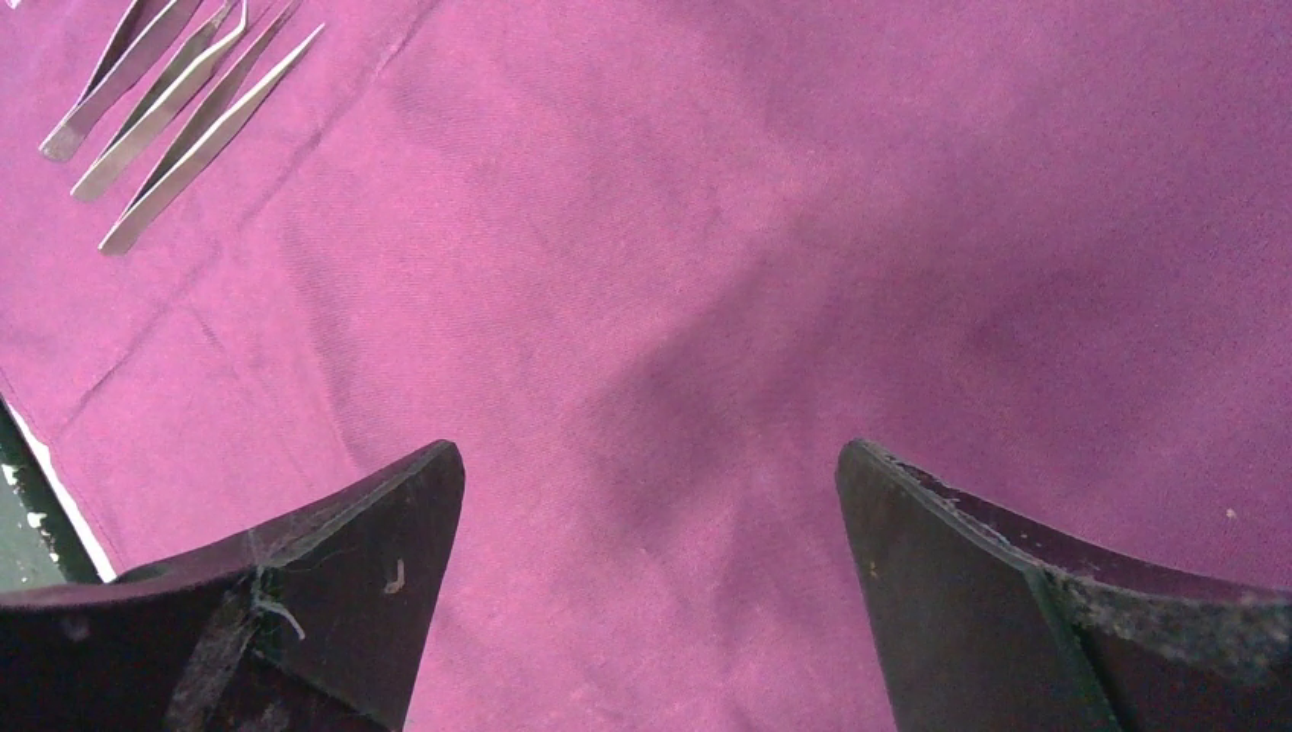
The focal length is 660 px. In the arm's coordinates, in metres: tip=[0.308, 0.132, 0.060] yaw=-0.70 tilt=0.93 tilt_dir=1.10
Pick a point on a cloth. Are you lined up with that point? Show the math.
Cloth: at (648, 244)
Where the gripper would land if lowered vertically: (702, 437)
Error right in the picture ≈ -0.016 m
Error up in the picture ≈ 0.060 m
Picture right, in the arm's axes = (cos(yaw), sin(yaw)) = (cos(-0.70), sin(-0.70)) = (0.765, -0.644)
Picture up, in the arm's axes = (-sin(yaw), cos(yaw)) = (0.644, 0.765)
Move = error right × picture right + error up × picture up = -0.016 × (0.765, -0.644) + 0.060 × (0.644, 0.765) = (0.026, 0.056) m
Goal = tip + move = (0.308, 0.132) + (0.026, 0.056) = (0.334, 0.188) m
Distance to move = √(0.026² + 0.056²) = 0.062 m
Lined up (within 0.02 m)? 0.062 ≥ 0.02, so no
